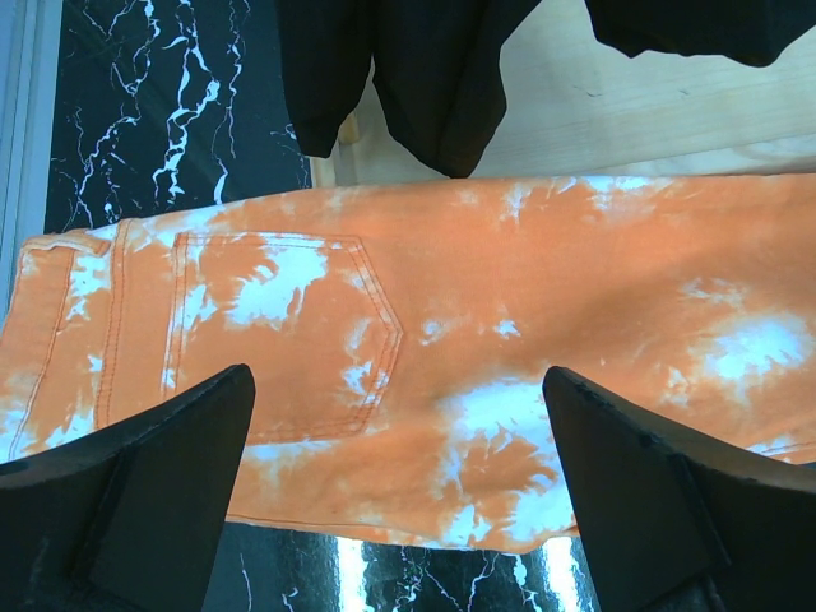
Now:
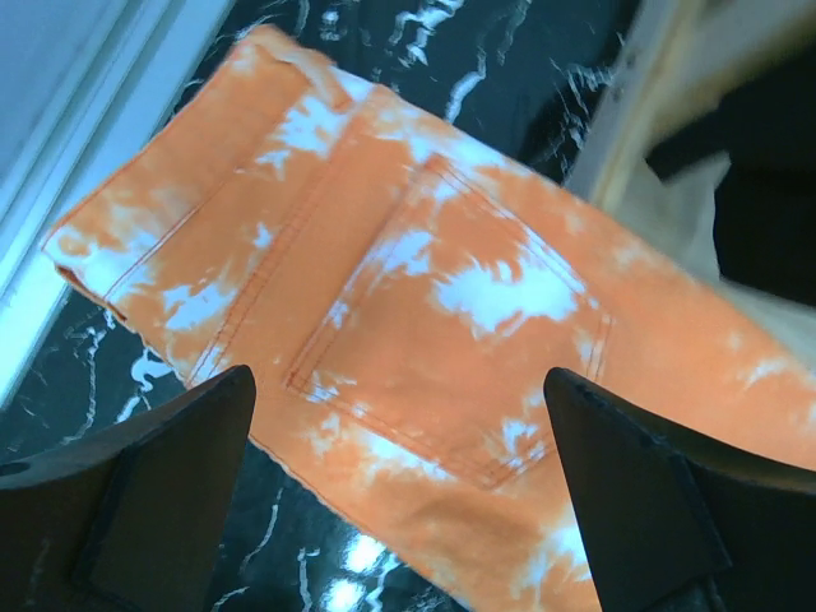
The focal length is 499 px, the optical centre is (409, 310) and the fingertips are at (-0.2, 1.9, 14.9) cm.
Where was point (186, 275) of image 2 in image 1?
[55, 421]
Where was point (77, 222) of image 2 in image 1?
out of view
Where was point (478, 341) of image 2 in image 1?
[280, 329]
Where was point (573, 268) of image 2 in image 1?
[305, 234]
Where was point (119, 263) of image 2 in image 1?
[4, 441]
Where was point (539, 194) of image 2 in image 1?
[255, 208]
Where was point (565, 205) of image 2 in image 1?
[276, 202]
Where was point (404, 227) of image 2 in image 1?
[184, 292]
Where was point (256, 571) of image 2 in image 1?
out of view
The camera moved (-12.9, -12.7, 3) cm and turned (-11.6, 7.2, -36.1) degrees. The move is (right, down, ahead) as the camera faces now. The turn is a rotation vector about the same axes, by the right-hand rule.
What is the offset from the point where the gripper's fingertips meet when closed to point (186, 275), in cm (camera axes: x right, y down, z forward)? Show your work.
Same point in image 1: (55, 421)
Lens distortion: small
Corrected for the turn = (55, 421) rotated by (11.6, -7.2, 36.1) degrees = (-20, 52)
Disparity in y = 52 - 275 = -223 px
Pixels from centre = 52 - 310 = -258 px
Depth = (focal length · move down - pixels from centre · move ahead) / disparity = (499 · (-12.7) - (-258) · 3) / (-223) = (-6337.3 - (-774)) / (-223) = -5563.3 / (-223) = 24.9 cm
Right of the camera = (x - centre x) · depth / focal length = (186 - 409) · 24.9 / 499 = -11.1 cm
Down from the camera = (y - centre y) · depth / focal length = (275 - 310) · 24.9 / 499 = -1.7 cm
From the fingertips = (right, down, depth) - fingertips = (-11.1, -1.7, 24.9) - (-0.2, 1.9, 14.9) = (-10.9, -3.6, 10.0) cm
Between the fingers? no
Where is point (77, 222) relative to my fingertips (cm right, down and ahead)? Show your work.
Same point in image 1: out of view, so can't triangulate
Depth by eye ≈ 23.0 cm
Right of the camera ≈ -15.6 cm
Down from the camera ≈ -4.1 cm
From the fingertips = (right, down, depth) - fingertips = (-15.6, -4.1, 23.0) - (-0.2, 1.9, 14.9) = (-15.4, -6.0, 8.1) cm
Between the fingers? no
